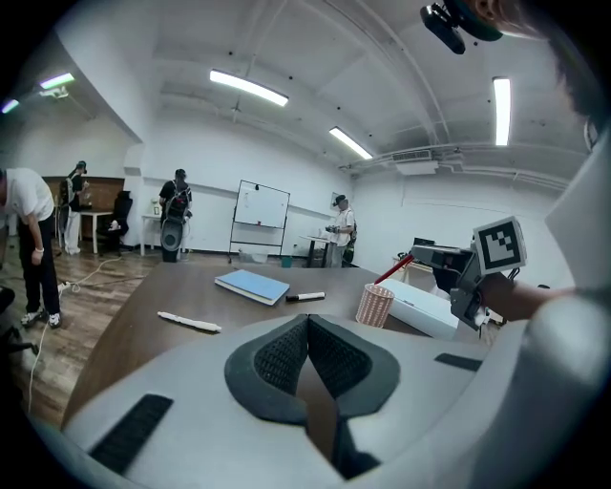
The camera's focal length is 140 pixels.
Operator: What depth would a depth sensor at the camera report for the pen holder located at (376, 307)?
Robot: 0.32 m
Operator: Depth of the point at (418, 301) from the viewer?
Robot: 0.40 m
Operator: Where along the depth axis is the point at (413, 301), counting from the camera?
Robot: 0.40 m
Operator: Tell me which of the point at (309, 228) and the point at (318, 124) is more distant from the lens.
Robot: The point at (309, 228)
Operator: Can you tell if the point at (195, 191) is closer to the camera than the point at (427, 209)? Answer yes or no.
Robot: Yes
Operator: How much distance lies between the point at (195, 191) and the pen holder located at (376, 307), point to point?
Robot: 3.50 m
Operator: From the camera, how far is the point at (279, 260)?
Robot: 3.50 m
